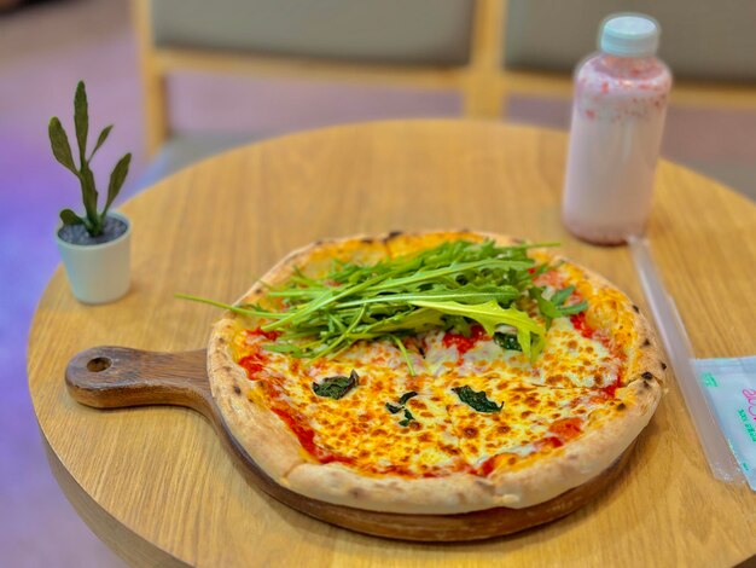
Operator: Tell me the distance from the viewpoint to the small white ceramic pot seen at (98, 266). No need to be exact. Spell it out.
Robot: ninety-one centimetres
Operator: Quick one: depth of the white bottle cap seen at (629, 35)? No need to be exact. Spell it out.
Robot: ninety-two centimetres
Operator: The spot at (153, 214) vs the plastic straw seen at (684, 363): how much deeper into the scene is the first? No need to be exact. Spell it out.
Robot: sixteen centimetres
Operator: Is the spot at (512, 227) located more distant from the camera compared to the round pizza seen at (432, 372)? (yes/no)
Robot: yes
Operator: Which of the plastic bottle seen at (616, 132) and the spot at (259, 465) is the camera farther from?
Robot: the plastic bottle seen at (616, 132)
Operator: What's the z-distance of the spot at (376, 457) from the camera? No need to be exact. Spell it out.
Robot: seventy-eight centimetres
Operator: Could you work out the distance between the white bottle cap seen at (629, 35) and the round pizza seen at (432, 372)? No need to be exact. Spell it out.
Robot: twenty-five centimetres
